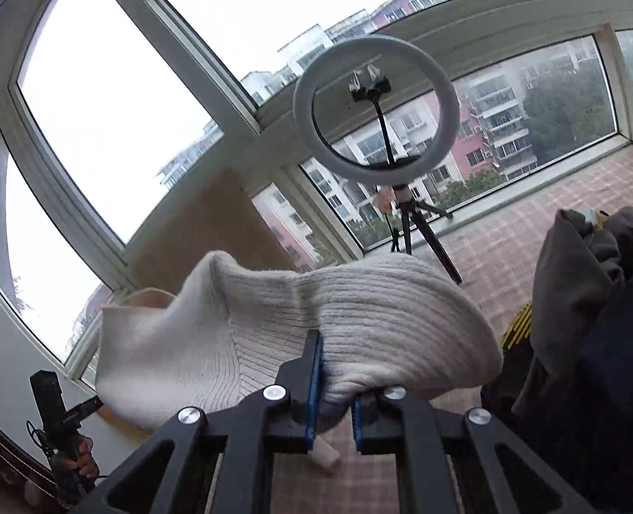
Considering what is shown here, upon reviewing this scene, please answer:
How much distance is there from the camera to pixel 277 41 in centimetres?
43.1

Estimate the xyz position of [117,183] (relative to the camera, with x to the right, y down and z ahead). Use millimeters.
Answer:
(-619, -229, 687)

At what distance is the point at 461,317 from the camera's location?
87mm

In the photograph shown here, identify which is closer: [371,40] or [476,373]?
[476,373]

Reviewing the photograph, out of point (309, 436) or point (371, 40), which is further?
point (371, 40)

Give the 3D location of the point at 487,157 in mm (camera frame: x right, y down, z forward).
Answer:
(375, -226, 510)

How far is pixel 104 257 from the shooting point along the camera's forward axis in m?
0.777

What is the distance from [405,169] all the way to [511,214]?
257 millimetres

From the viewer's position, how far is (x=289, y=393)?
0.238ft

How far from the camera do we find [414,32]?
0.325 m

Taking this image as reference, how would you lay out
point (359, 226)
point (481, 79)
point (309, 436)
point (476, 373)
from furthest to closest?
point (359, 226), point (481, 79), point (476, 373), point (309, 436)

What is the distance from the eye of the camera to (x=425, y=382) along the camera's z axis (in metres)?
0.082

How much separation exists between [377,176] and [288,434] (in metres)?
0.402

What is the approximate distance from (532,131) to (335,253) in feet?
1.853

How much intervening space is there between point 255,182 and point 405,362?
0.532 m

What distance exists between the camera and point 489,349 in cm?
8.6

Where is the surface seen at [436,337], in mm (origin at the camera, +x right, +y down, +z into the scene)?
(40, 27, 85)

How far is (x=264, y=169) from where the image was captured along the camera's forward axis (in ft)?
1.776

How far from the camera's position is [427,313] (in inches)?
3.48

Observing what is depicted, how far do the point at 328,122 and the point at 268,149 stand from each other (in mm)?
128

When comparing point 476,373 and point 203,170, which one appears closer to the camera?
point 476,373

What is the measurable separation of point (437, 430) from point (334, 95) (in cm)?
48.4

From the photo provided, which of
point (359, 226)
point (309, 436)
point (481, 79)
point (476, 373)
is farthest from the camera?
point (359, 226)
